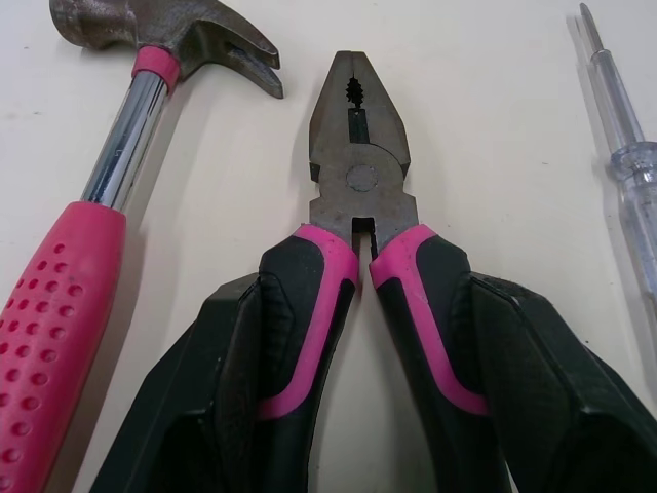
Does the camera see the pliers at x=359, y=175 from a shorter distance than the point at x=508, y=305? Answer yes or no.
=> No
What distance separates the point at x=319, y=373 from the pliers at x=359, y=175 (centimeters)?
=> 4.8 centimeters
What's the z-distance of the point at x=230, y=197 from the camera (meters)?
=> 0.113 meters
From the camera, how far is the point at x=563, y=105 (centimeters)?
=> 12.6 centimeters
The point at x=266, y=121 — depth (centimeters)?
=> 12.3 centimeters
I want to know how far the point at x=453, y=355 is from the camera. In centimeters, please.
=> 7.9 centimeters
